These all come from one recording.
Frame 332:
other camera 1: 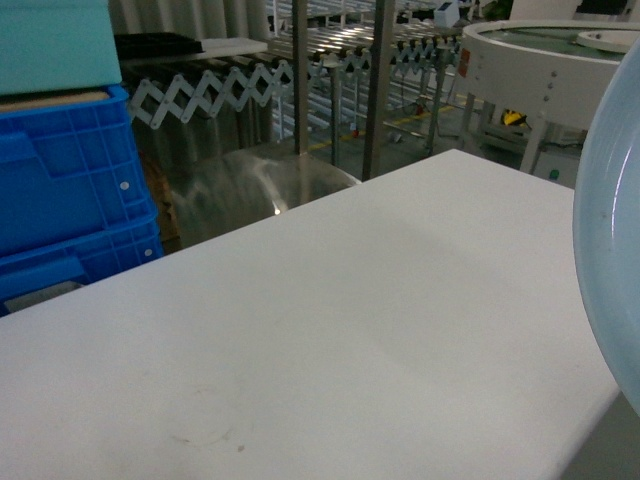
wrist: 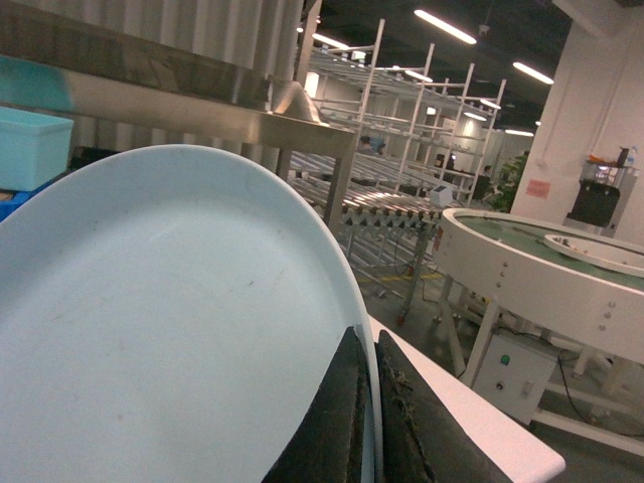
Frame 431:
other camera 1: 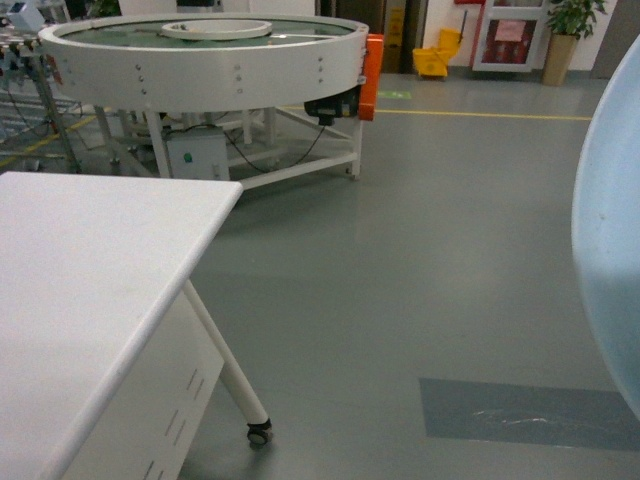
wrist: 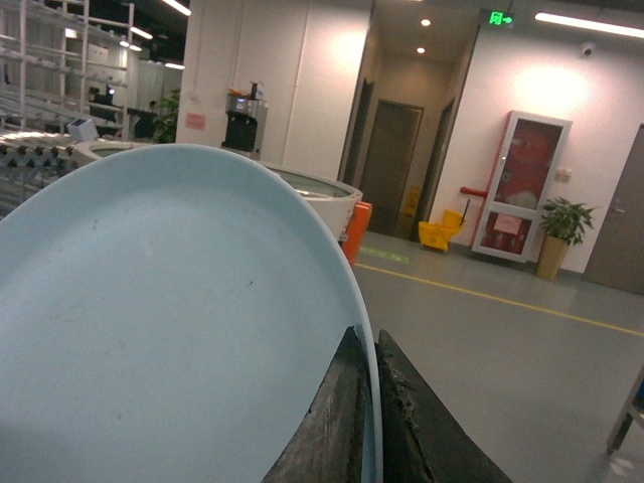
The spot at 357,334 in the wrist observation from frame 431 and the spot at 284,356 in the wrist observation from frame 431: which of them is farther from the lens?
The spot at 284,356 in the wrist observation from frame 431.

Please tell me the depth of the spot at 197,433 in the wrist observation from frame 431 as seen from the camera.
113 millimeters.

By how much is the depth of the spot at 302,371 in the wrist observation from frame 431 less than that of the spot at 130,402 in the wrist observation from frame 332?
26 millimeters.

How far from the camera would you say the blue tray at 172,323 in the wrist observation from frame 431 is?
131 millimeters.

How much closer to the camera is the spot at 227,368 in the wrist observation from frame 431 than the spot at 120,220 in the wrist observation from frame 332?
30 millimeters.

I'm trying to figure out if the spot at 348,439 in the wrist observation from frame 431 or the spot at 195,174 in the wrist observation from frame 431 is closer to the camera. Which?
The spot at 348,439 in the wrist observation from frame 431.

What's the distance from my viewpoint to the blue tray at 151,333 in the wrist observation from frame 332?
133 millimeters.

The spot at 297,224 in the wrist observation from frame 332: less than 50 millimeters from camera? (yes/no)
No.

